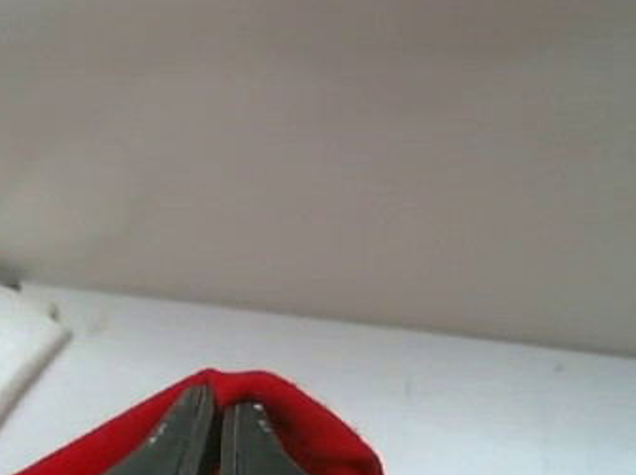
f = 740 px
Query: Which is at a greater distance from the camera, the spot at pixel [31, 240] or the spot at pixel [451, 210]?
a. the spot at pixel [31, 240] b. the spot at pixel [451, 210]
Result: a
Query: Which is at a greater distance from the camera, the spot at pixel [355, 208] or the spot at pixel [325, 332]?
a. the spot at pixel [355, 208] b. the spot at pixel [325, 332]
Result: b
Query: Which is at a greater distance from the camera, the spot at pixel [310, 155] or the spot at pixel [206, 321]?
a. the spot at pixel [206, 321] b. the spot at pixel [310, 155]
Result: a
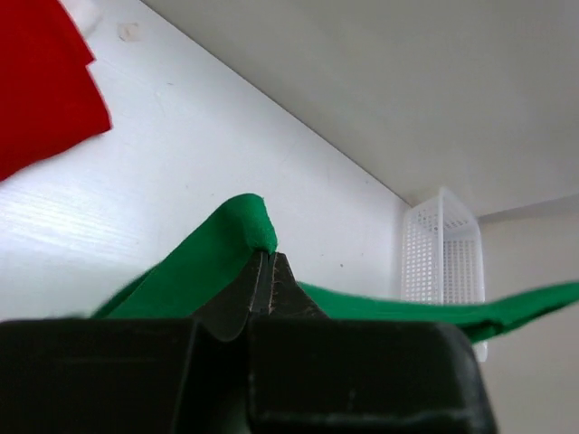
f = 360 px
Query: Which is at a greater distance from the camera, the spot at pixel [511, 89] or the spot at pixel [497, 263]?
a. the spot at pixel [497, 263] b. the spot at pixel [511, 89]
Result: a
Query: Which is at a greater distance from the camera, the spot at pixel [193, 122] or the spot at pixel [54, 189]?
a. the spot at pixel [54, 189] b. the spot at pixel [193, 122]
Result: b
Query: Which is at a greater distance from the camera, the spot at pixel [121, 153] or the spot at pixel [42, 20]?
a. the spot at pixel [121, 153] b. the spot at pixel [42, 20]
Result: a
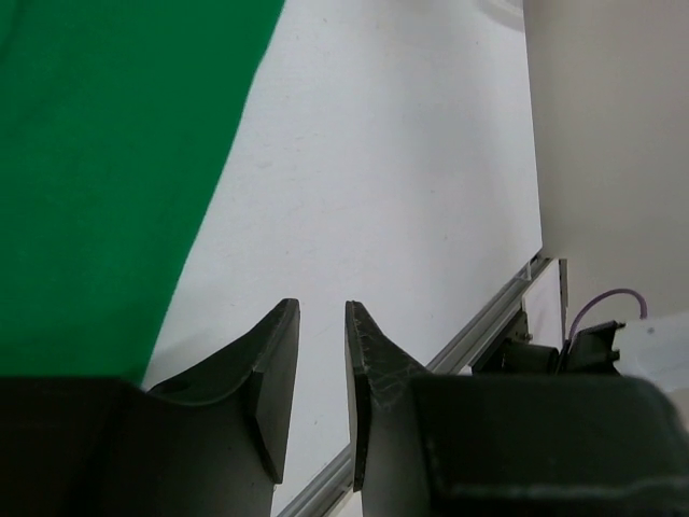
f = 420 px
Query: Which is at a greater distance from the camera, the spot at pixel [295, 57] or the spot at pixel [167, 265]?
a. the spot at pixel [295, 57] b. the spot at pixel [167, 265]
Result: a
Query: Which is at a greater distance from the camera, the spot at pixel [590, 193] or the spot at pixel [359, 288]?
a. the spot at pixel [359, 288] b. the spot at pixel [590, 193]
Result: b
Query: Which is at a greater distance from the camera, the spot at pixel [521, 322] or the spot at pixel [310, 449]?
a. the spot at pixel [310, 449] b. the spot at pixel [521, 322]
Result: b
